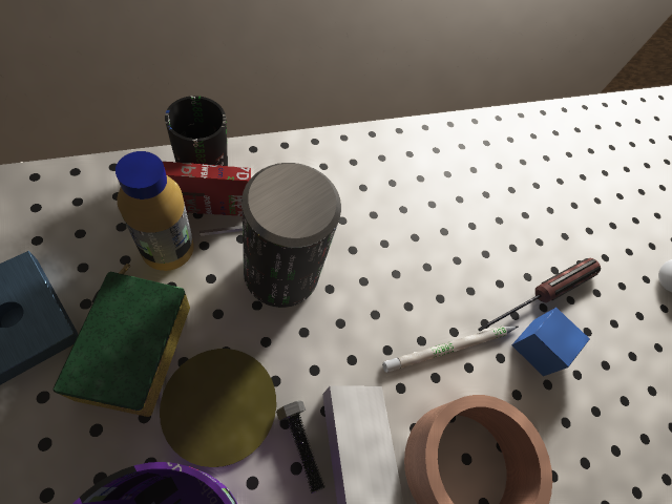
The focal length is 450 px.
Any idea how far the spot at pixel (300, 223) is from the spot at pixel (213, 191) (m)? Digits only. 0.13
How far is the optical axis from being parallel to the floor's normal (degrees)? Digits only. 28
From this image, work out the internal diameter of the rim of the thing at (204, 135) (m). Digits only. 0.04
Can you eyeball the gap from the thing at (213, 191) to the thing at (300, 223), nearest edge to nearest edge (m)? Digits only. 0.03
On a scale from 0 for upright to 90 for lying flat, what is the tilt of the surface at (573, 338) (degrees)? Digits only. 90
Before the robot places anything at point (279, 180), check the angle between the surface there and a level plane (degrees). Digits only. 0
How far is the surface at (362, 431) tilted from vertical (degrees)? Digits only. 53
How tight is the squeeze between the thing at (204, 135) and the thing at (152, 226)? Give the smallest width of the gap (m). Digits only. 0.04
